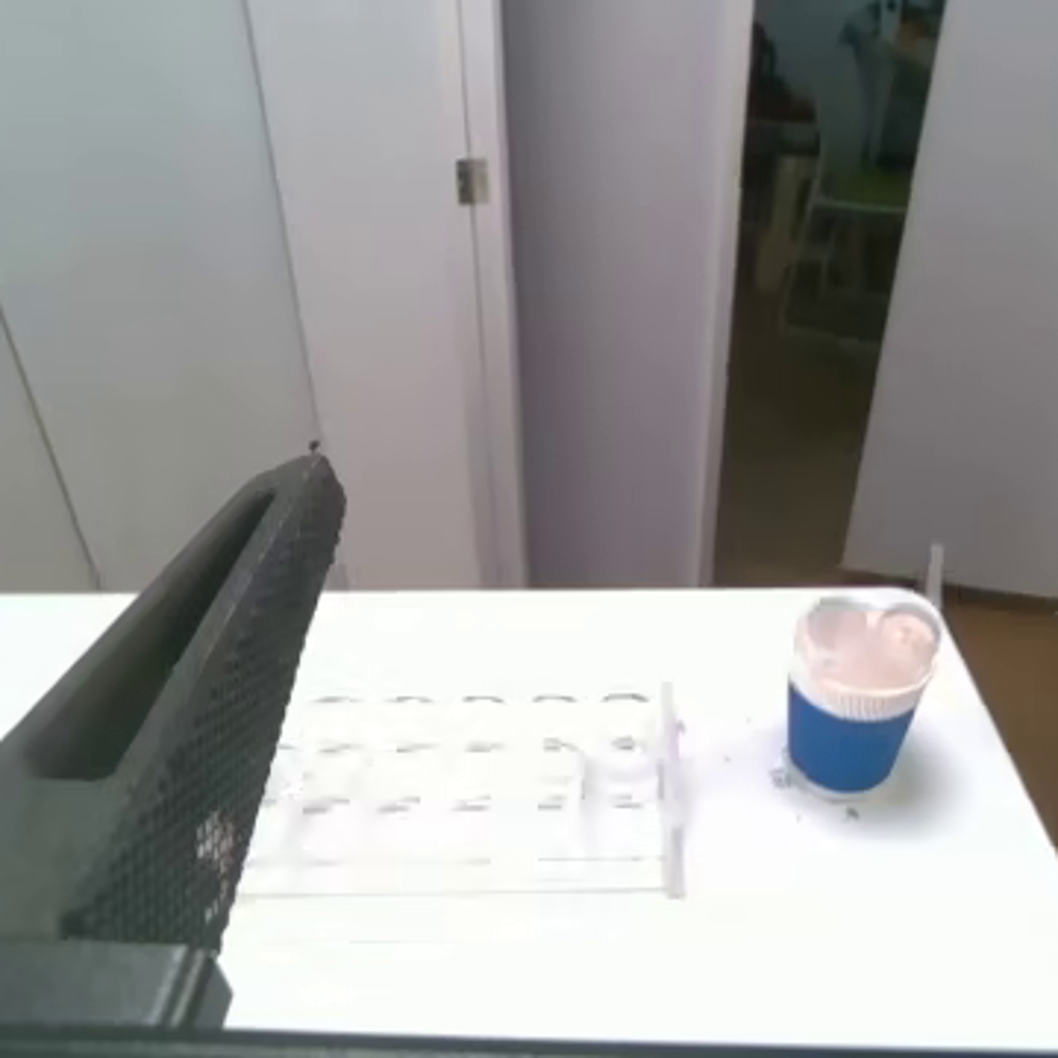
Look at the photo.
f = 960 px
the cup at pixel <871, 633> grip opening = 6.5 cm
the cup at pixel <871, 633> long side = 11.8 cm
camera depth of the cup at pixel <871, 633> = 51.1 cm
